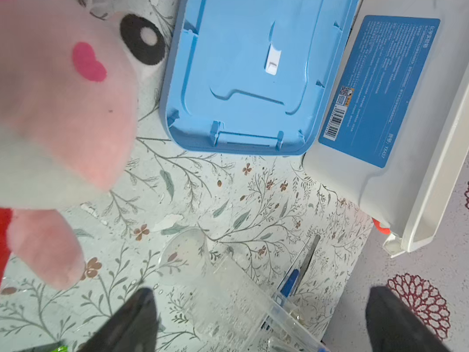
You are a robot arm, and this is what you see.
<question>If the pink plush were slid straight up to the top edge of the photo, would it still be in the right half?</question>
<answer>no</answer>
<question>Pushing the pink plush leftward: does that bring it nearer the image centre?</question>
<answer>no</answer>
